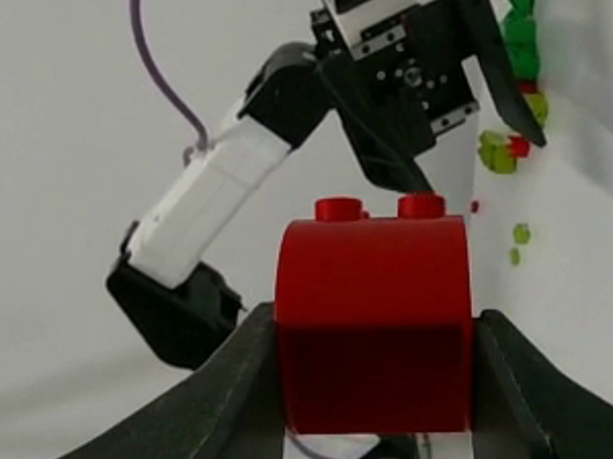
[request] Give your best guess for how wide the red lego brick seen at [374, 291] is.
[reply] 0.031 meters
